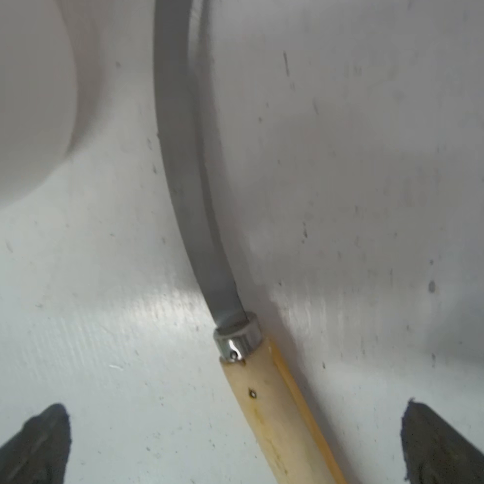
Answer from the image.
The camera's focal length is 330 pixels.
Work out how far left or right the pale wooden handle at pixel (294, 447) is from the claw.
Right: 25 millimetres.

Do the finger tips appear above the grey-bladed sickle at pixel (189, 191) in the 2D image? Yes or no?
No.

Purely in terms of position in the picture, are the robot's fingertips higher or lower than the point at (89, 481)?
Higher.

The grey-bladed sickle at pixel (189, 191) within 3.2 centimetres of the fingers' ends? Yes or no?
No.

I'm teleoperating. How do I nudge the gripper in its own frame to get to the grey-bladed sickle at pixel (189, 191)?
Left: 9 millimetres, up: 49 millimetres, forward: 43 millimetres.

